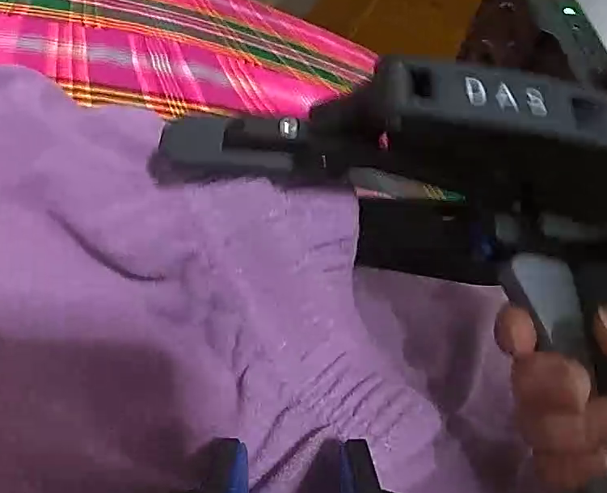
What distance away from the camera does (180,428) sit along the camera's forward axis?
117mm

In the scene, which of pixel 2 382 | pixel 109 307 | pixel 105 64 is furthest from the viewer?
pixel 105 64

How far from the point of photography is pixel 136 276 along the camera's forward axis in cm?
14.1

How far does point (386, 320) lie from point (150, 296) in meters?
0.08

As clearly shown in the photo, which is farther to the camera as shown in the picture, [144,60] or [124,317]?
[144,60]

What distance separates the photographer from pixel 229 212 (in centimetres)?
15.9

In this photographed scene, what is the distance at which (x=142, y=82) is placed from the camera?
11.19 inches

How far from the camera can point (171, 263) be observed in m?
0.15

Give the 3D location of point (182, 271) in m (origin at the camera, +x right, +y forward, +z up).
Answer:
(-0.037, 0.148, -0.007)

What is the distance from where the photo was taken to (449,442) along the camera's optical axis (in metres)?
0.15

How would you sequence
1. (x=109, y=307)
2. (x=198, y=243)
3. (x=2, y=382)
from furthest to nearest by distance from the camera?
(x=198, y=243) > (x=109, y=307) > (x=2, y=382)

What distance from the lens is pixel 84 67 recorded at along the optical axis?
0.877 feet

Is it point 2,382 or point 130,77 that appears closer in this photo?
point 2,382

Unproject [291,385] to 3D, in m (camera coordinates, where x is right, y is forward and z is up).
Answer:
(-0.003, 0.136, -0.039)

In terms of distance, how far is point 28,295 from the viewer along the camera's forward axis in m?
0.12

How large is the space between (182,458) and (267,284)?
0.06 meters

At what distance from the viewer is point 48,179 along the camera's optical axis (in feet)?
0.49

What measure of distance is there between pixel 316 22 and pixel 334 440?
188.1cm

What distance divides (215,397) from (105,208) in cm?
7.0

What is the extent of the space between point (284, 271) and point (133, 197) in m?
0.06

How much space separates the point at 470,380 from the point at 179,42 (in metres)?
0.34

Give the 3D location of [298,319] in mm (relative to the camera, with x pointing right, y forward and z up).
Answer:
(-1, 151, -23)

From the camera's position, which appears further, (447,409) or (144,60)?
(144,60)
